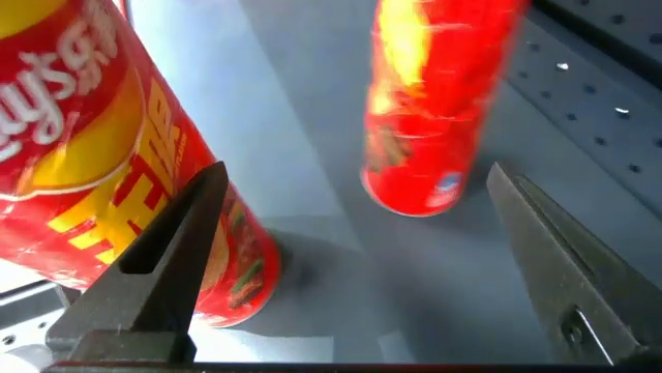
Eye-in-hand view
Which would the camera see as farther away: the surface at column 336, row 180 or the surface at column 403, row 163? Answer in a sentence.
The more distant is the surface at column 336, row 180.

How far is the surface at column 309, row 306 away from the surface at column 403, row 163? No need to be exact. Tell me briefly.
Around 0.10 meters, point to point.

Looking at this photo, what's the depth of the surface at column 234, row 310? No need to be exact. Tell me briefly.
Close to 0.18 meters.

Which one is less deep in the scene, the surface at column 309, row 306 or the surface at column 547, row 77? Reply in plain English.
The surface at column 309, row 306, by the look of it.

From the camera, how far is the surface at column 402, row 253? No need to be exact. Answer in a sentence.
Its depth is about 0.21 meters.

